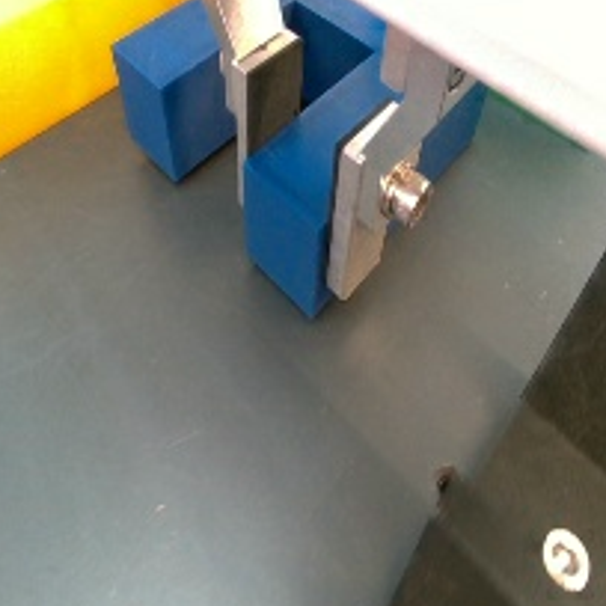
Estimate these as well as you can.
[INFO] the point at (533,221) observed depth: 17.3 centimeters
[INFO] viewer distance to the point at (536,328): 14.9 centimeters
[INFO] camera depth of the point at (200,402): 13.3 centimeters
[INFO] the point at (325,354) depth (from camera): 14.3 centimeters
[INFO] camera distance the point at (289,301) minus the point at (135,601): 4.6 centimeters
